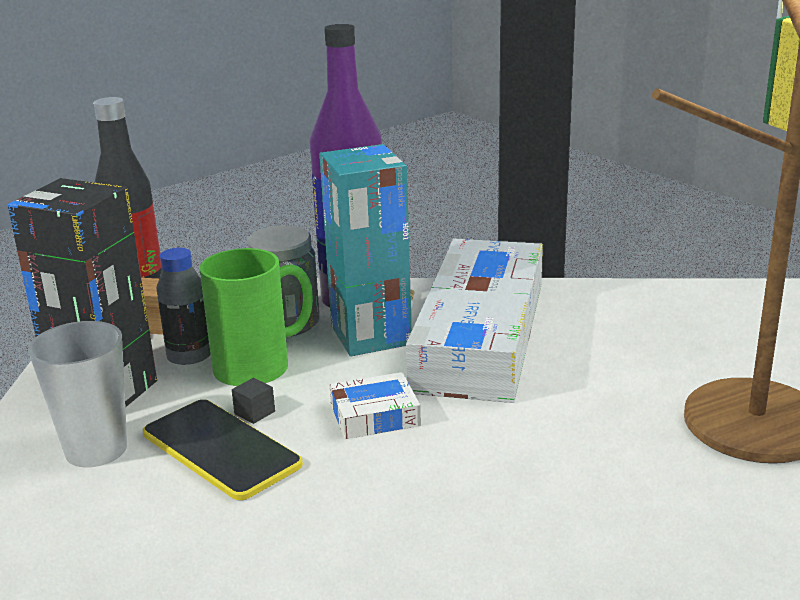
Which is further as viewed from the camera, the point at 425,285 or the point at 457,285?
the point at 425,285

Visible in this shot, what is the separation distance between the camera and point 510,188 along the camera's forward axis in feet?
9.281

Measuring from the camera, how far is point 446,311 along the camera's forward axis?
1.021 meters

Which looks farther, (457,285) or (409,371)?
(457,285)

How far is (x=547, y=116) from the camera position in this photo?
273.3cm

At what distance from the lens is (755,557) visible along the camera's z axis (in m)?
0.770

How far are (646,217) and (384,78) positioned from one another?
4.862ft

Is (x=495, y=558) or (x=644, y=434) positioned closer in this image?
(x=495, y=558)

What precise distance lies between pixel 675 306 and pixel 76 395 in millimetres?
633

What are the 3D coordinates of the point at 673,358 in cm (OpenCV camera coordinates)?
(27.1, 5.8, 103.4)

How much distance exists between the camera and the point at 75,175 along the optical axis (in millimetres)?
3843

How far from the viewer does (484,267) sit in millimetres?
1110

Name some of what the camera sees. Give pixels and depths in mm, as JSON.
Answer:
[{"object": "box", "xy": [476, 321], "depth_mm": 1000}, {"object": "mug", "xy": [249, 314], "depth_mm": 979}]

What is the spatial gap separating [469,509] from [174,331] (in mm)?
373

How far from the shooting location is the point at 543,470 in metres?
0.875

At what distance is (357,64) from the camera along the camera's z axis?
4468 mm

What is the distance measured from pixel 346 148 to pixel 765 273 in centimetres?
245.8

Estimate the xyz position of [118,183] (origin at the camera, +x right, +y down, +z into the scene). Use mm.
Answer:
(-297, -123, 1102)
